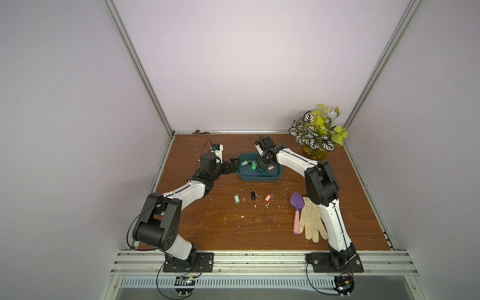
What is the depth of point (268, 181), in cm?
98.9
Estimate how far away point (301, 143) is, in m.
0.917
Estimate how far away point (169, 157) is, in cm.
111.3
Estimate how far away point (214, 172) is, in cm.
77.6
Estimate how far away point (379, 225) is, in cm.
86.7
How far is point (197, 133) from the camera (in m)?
1.280
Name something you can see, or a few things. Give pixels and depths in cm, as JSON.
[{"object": "aluminium front rail", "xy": [226, 263], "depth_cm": 76.9}, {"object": "purple trowel with pink handle", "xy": [297, 200], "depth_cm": 90.6}, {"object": "potted plant in yellow vase", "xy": [315, 131], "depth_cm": 90.5}]
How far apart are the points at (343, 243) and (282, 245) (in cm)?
26.2
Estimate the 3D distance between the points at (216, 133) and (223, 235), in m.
0.685
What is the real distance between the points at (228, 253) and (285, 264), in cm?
24.5
